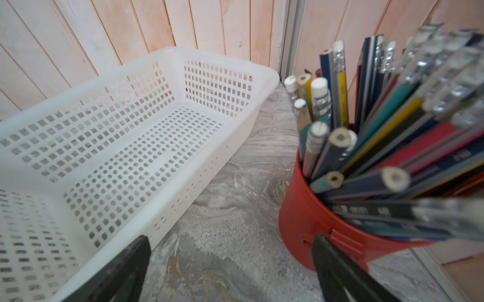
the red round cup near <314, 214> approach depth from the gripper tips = 27 millimetres
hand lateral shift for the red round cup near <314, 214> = right by 58 millimetres
